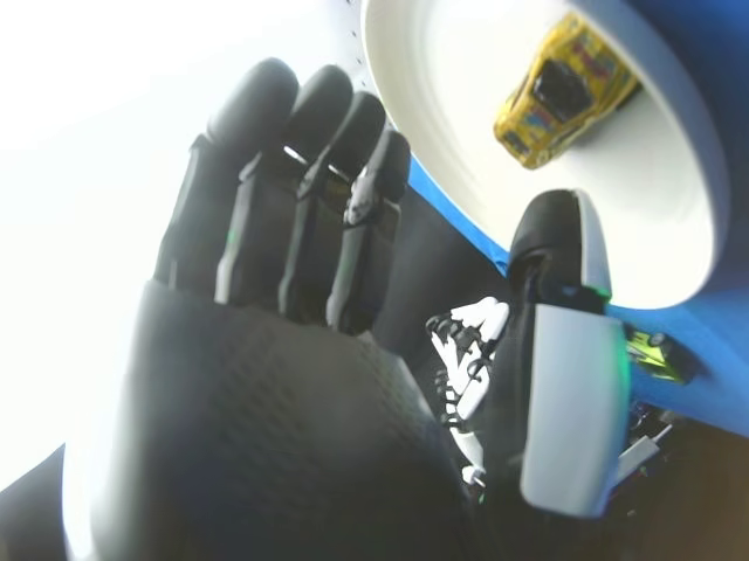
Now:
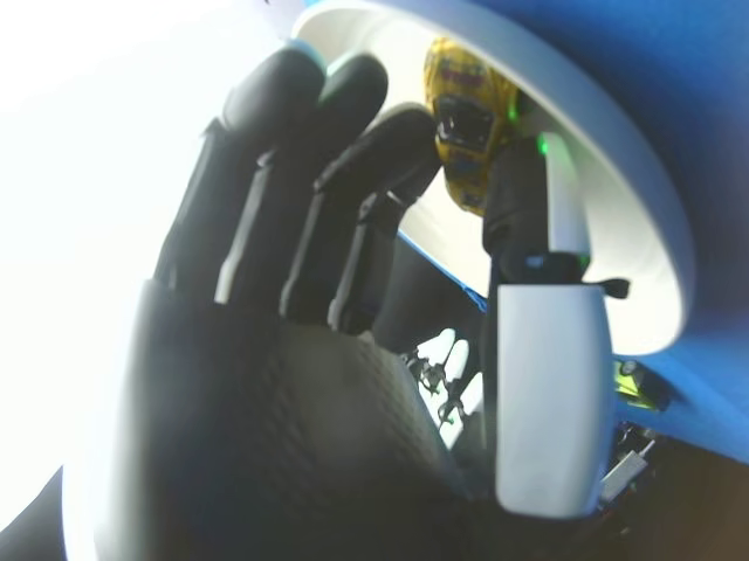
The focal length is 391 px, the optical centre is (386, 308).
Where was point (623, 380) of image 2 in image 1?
[650, 351]
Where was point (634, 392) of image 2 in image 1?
[661, 362]
